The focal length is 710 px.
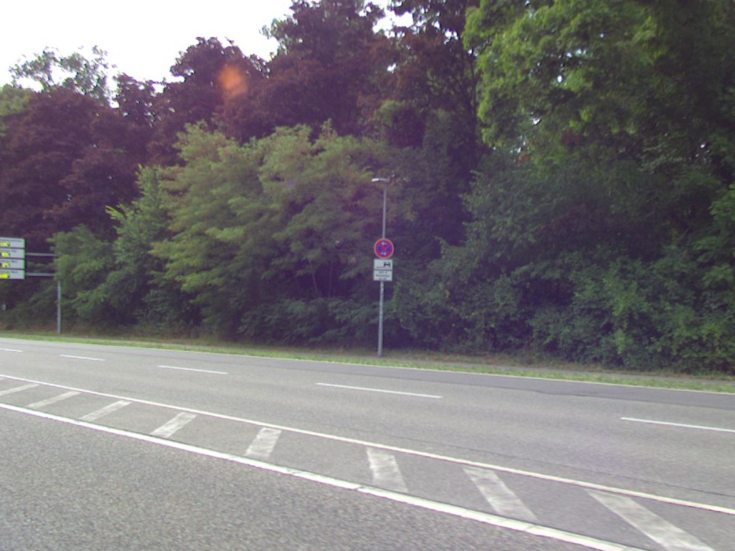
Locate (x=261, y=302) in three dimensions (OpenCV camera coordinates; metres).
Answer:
(-4.05, 0.99, 27.41)

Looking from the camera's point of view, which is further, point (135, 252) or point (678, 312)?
point (135, 252)

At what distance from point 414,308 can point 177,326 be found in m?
16.7

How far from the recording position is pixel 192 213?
1098 inches

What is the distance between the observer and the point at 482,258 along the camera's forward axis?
20379 mm

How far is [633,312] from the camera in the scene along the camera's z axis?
1664cm

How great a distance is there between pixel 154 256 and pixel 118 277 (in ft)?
21.8

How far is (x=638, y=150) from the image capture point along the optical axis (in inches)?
743

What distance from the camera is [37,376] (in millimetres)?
15531

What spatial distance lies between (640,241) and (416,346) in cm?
1058

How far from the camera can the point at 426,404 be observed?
411 inches

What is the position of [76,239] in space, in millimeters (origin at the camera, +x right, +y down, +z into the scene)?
(-15114, -1786, 37671)

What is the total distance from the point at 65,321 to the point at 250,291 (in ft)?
66.3

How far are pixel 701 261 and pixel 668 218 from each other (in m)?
2.29

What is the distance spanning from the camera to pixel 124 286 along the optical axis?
119 feet

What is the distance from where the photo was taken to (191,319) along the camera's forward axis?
113 feet

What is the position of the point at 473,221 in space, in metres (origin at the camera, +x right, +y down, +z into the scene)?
(3.29, -1.64, 21.92)

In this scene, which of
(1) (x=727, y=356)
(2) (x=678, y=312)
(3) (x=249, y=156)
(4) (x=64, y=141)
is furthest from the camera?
(4) (x=64, y=141)

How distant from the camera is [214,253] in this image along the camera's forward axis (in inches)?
1227

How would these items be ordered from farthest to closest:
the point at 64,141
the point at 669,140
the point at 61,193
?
the point at 61,193 > the point at 64,141 > the point at 669,140

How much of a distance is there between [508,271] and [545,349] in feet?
8.41

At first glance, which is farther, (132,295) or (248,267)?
(132,295)

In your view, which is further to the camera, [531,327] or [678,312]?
[531,327]
